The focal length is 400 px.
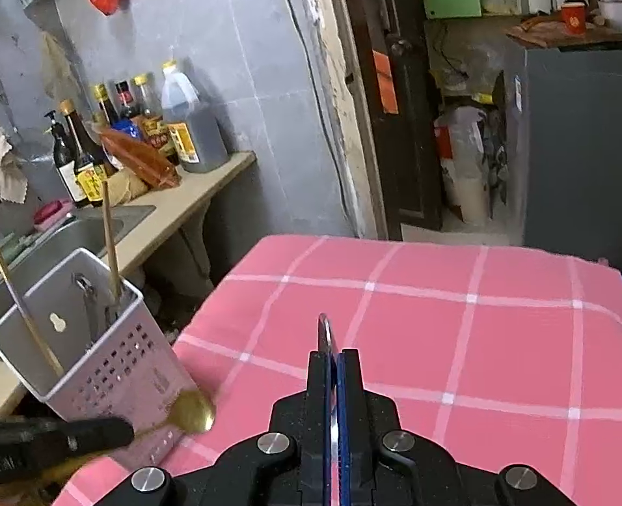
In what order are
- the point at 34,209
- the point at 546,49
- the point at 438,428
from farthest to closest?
1. the point at 34,209
2. the point at 546,49
3. the point at 438,428

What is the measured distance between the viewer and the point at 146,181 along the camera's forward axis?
31.67 inches

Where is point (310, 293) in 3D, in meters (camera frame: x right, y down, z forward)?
(0.000, 0.043, 0.426)

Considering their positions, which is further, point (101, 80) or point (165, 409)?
point (101, 80)

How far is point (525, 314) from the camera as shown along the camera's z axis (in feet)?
1.041

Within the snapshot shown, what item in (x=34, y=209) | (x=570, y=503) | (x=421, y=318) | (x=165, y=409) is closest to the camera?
(x=570, y=503)

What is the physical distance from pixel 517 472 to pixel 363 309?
0.322m

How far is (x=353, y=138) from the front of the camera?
0.767 meters

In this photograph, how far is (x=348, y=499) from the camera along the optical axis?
0.066m

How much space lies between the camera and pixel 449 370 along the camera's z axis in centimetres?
30.6

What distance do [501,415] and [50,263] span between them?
3.202ft

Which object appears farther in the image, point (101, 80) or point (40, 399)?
point (101, 80)

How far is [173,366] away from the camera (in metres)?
0.319

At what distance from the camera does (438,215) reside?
66.47 inches

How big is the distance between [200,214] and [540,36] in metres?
0.976

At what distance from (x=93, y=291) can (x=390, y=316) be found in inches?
10.65

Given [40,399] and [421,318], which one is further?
[421,318]

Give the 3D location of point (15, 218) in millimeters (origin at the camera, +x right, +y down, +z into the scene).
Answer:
(-764, -93, 829)

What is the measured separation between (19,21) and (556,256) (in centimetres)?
127.2

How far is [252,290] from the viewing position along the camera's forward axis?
465 millimetres

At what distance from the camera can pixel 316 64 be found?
2.262 feet

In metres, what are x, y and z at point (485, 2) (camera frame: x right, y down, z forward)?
(0.760, -1.120, 1.403)

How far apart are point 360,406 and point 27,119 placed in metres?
1.126
